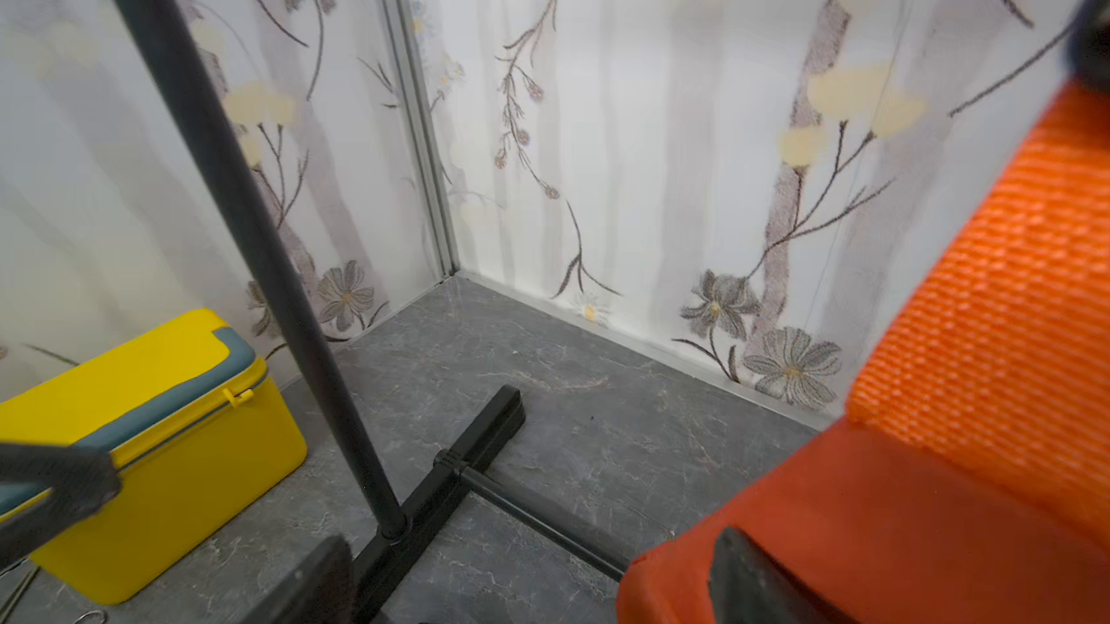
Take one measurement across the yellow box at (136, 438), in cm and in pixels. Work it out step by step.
True size ≈ 20.4 cm
Edges: (92, 360), (196, 544)
Size in the image = sqrt((196 - 92)^2 + (544 - 360)^2) = 211 px
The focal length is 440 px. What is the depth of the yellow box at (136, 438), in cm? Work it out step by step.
Distance from the camera = focal length * true size / size in the image = 440 * 20.4 / 211 = 42.5 cm
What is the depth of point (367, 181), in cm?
71.0
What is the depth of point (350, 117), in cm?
65.9
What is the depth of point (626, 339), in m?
0.64
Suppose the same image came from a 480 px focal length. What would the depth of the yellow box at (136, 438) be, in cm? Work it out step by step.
Distance from the camera = focal length * true size / size in the image = 480 * 20.4 / 211 = 46.4 cm
